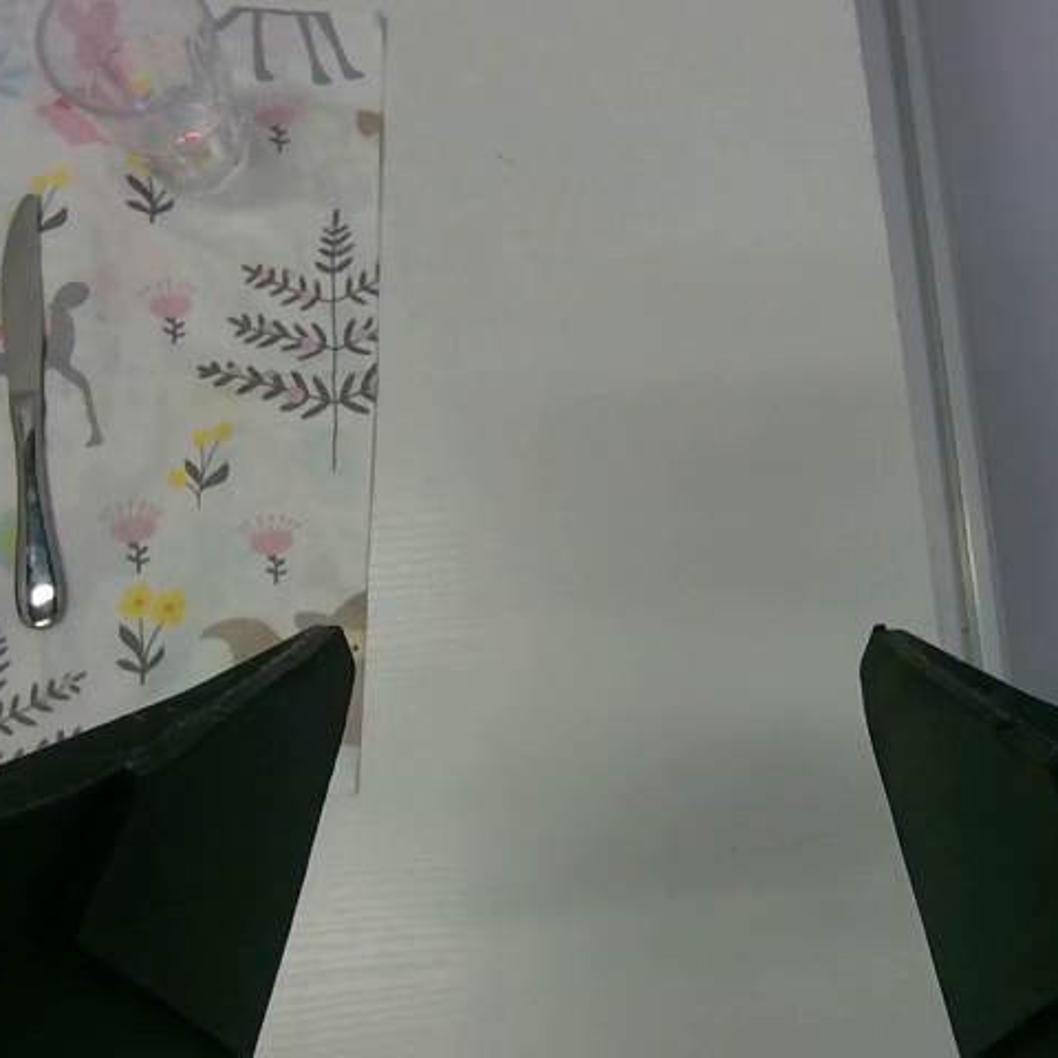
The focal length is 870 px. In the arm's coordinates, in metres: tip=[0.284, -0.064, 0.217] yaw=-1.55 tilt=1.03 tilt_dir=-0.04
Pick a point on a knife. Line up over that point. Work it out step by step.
Knife: pixel (29, 419)
Going straight down, the gripper lands at: (553, 665)
Offset right in the image ~ -0.218 m
Offset up in the image ~ 0.101 m
Image right, in the arm's axes = (cos(yaw), sin(yaw)) = (cos(-1.55), sin(-1.55)) = (0.021, -1.000)
Image up, in the arm's axes = (-sin(yaw), cos(yaw)) = (1.000, 0.021)
Move = offset right * image right + offset up * image up = -0.218 * (0.021, -1.000) + 0.101 * (1.000, 0.021) = (0.096, 0.220) m
Target = tip + move = (0.284, -0.064) + (0.096, 0.220) = (0.380, 0.156) m
Length of the move = sqrt(0.096**2 + 0.220**2) = 0.240 m
Lined up before moving (within 0.02 m)? 0.240 >= 0.02, so no
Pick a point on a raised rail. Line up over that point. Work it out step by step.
Raised rail: pixel (922, 331)
Going straight down, the gripper lands at: (553, 665)
Offset right in the image ~ 0.174 m
Offset up in the image ~ 0.155 m
Image right, in the arm's axes = (cos(yaw), sin(yaw)) = (cos(-1.55), sin(-1.55)) = (0.021, -1.000)
Image up, in the arm's axes = (-sin(yaw), cos(yaw)) = (1.000, 0.021)
Move = offset right * image right + offset up * image up = 0.174 * (0.021, -1.000) + 0.155 * (1.000, 0.021) = (0.159, -0.171) m
Target = tip + move = (0.284, -0.064) + (0.159, -0.171) = (0.443, -0.235) m
Length of the move = sqrt(0.159**2 + (-0.171)**2) = 0.233 m
Lined up before moving (within 0.02 m)? 0.233 >= 0.02, so no
